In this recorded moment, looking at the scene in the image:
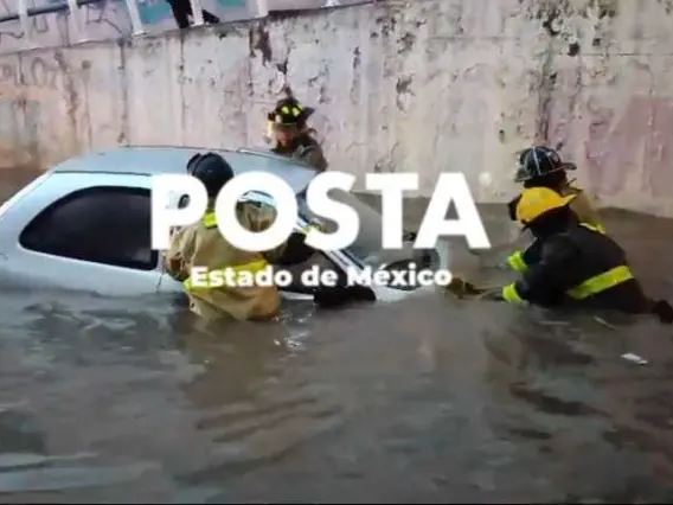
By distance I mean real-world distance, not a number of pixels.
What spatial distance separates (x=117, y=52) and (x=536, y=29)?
4956 mm

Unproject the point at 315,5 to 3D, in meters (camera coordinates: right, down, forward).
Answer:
(-0.24, -2.88, 12.05)

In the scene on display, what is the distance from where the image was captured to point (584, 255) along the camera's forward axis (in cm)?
548

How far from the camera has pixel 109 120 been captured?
12.3m

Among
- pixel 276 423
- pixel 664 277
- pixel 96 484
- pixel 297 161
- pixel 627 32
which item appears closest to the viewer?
pixel 96 484

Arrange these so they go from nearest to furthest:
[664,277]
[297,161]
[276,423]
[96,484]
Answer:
1. [96,484]
2. [276,423]
3. [297,161]
4. [664,277]

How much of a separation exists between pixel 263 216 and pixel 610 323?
79.1 inches

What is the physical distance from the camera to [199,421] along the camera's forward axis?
478cm

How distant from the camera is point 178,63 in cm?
1178

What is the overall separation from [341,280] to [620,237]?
14.6 ft

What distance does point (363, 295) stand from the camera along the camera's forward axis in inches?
215

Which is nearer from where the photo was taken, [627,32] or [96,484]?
[96,484]

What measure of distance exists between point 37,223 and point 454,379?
8.20 ft

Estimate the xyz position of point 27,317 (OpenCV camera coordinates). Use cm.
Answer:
(-178, 37, 596)

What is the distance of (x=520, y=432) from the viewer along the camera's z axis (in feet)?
15.3

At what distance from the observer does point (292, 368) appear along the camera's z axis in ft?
17.8

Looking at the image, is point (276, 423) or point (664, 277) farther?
point (664, 277)

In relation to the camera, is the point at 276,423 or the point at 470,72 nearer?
the point at 276,423

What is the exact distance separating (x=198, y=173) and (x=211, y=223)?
280 mm

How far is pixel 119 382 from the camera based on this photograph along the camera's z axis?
5.32m

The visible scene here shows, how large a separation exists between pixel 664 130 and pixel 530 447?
6080 millimetres

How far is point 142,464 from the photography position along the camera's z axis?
4251 mm

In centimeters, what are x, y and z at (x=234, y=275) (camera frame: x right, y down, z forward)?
(-53, 12, 532)
